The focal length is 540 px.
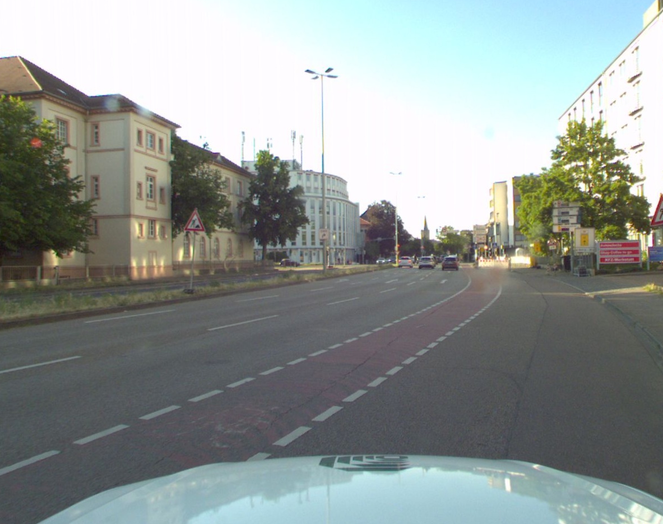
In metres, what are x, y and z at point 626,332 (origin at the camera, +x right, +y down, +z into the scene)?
(5.72, 1.34, 10.30)

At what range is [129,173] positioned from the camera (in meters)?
40.8

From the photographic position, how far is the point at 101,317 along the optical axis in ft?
44.8

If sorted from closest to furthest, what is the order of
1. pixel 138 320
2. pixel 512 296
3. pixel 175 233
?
pixel 138 320
pixel 512 296
pixel 175 233

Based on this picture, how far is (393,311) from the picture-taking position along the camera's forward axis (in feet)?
47.5

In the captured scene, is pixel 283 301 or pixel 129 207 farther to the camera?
pixel 129 207

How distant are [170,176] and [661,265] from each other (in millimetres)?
37311

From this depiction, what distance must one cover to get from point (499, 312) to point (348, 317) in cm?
405

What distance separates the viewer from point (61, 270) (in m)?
39.2

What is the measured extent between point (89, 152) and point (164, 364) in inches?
1490

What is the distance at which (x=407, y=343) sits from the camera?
368 inches

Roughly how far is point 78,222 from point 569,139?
120 feet

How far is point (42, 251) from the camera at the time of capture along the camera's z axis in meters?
33.5

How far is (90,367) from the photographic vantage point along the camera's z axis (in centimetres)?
762

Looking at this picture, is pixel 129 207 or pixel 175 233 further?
pixel 175 233

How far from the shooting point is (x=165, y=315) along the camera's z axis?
14.2 meters

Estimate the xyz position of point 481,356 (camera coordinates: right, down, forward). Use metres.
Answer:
(2.28, 1.40, 8.17)

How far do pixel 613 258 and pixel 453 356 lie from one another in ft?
98.3

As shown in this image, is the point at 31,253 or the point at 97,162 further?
the point at 97,162

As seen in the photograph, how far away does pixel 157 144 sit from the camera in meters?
44.6

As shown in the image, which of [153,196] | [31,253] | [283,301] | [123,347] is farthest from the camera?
[153,196]

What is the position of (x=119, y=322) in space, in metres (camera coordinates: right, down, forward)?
(-4.76, 1.33, 12.54)

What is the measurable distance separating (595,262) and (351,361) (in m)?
35.9
